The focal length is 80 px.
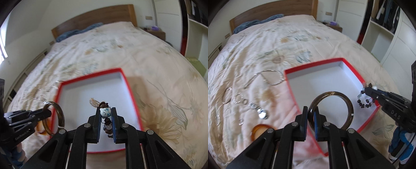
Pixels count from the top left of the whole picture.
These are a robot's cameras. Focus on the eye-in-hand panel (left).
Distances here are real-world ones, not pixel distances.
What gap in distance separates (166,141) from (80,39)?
1.23m

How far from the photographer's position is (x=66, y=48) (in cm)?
85.3

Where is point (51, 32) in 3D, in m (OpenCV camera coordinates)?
(-1.327, -1.316, 1.429)

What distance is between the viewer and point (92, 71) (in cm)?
31.6

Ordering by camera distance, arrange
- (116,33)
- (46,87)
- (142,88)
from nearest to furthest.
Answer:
(142,88), (46,87), (116,33)

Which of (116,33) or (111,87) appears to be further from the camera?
(116,33)

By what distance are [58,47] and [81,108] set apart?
1445 mm

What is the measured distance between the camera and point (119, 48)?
42.5 cm

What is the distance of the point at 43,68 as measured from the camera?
0.60 meters

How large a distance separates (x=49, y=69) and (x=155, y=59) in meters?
0.62

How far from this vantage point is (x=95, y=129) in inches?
2.78

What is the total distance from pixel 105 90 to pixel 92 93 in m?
0.04

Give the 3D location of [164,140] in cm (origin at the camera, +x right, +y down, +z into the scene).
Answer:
(12.0, 11.0, 10.1)

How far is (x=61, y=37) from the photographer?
1.20 meters

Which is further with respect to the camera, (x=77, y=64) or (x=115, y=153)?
(x=77, y=64)

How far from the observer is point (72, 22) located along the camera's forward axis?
129.4cm

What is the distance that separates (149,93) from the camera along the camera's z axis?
0.619ft
